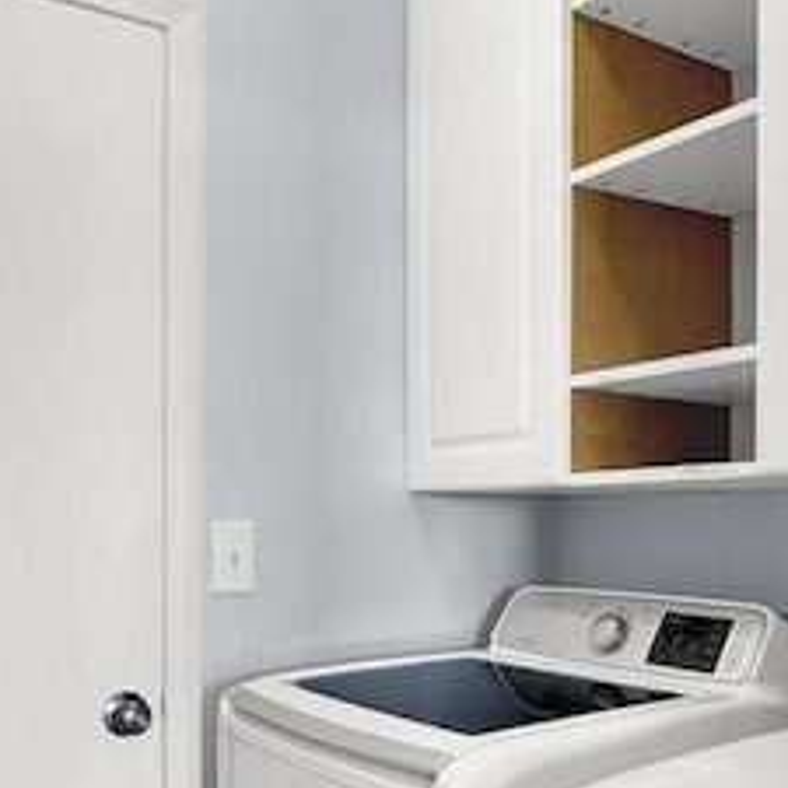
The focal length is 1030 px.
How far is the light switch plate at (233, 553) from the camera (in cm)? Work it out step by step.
Endpoints: (233, 519), (233, 595)
Actual span ≈ 13.5 cm
Apparent span = 595 - 519 = 76 px
Depth = focal length * actual span / apparent span = 1030 * 13.5 / 76 = 183.0 cm
